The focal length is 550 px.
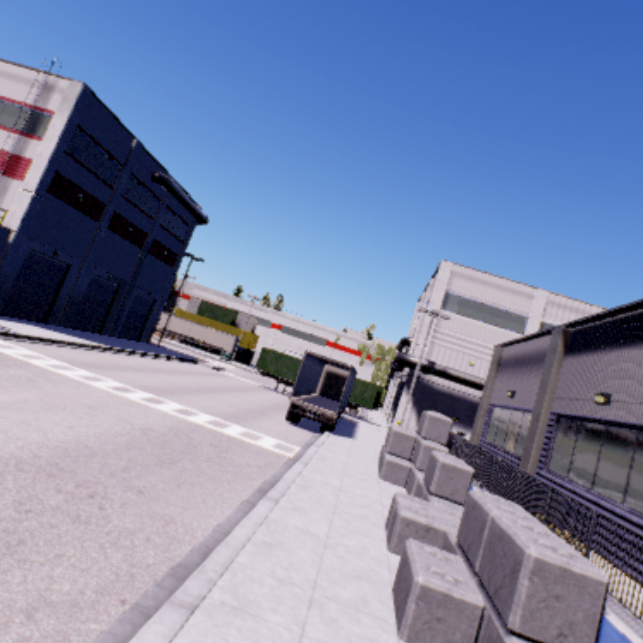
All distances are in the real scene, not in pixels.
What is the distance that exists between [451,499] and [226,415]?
13189 mm

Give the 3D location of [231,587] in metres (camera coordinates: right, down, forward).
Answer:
(-1.17, 3.42, 7.65)

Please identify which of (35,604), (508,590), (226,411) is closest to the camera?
(35,604)

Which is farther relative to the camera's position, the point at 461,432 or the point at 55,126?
the point at 461,432

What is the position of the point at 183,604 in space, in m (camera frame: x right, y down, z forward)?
(-1.58, 3.19, 6.73)

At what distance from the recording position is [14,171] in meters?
32.8

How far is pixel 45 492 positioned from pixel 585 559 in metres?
8.14

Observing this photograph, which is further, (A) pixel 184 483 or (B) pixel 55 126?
(B) pixel 55 126

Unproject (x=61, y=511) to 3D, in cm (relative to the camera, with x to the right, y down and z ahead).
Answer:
(-399, 286, 889)

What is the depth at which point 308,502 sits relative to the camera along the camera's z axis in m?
13.6

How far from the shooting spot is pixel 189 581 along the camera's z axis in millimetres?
7329

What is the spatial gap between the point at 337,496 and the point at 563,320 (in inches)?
1400

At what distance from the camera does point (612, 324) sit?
42.9ft

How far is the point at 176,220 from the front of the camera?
2093 inches

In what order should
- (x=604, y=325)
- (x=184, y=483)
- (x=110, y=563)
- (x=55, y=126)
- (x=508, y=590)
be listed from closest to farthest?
(x=508, y=590)
(x=110, y=563)
(x=184, y=483)
(x=604, y=325)
(x=55, y=126)

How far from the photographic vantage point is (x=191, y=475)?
13.5 m

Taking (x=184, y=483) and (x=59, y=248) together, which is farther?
(x=59, y=248)

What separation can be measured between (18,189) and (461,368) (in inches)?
1344

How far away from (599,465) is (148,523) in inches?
363

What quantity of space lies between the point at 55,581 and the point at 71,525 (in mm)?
1770

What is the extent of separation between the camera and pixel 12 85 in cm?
3345

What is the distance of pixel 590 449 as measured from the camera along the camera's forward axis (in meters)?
12.8

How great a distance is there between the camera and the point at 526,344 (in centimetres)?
2033
